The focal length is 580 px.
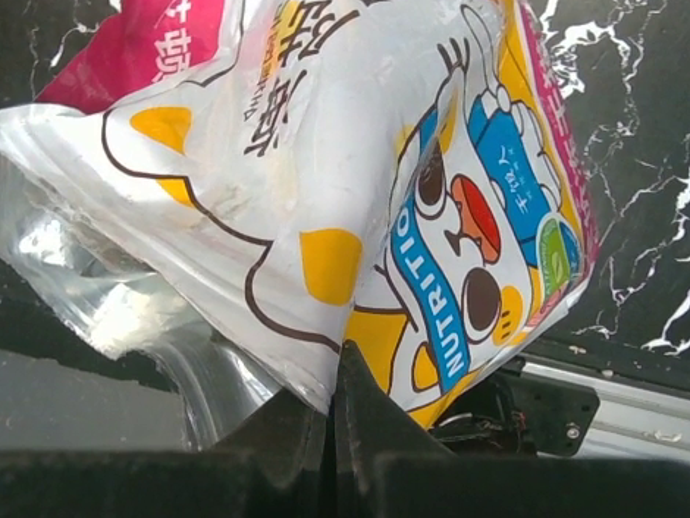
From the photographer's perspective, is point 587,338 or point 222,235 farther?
point 587,338

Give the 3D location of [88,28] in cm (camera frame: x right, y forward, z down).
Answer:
(-18.4, 41.3, -16.5)

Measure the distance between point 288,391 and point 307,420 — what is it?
15 millimetres

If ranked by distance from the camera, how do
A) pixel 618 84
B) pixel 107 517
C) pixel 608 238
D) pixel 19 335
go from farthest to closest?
pixel 19 335 > pixel 608 238 > pixel 618 84 > pixel 107 517

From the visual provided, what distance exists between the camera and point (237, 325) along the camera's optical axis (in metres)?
0.11

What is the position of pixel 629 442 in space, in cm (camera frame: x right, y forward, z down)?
(24.3, 48.7, 15.7)

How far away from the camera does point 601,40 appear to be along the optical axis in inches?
14.66

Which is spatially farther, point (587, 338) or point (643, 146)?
point (587, 338)

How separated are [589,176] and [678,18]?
4.28 inches

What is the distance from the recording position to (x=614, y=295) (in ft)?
1.43

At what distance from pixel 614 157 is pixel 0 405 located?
1.977 ft

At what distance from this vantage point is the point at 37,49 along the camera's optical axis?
0.42m

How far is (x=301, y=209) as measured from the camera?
0.12 m

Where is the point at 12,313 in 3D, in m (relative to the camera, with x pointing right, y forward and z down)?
(-0.307, 0.522, 0.050)

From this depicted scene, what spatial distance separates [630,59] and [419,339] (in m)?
0.31

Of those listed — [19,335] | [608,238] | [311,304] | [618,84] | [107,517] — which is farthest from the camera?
[19,335]

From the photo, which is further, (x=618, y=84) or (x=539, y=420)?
(x=539, y=420)

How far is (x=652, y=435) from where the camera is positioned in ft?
1.58

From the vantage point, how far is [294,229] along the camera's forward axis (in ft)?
0.40

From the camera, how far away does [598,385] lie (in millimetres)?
472

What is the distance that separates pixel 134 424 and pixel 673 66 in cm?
53.8

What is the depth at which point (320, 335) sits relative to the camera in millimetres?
114
